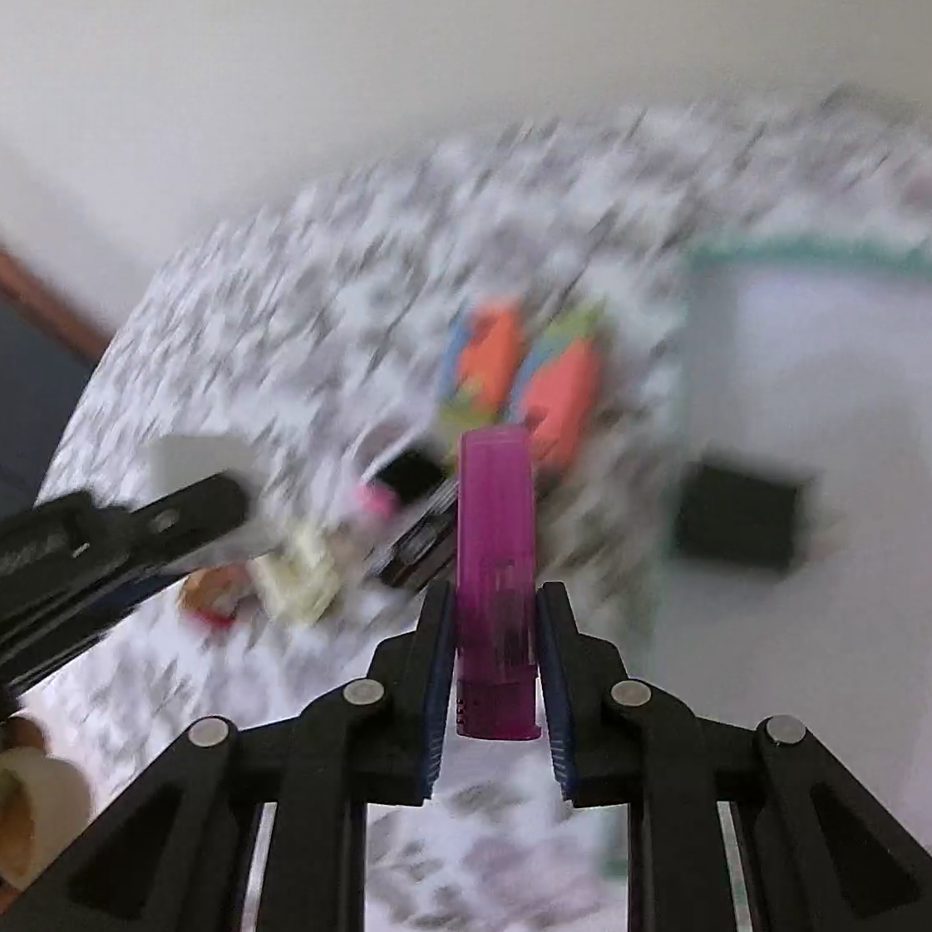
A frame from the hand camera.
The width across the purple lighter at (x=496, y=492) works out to 18mm.
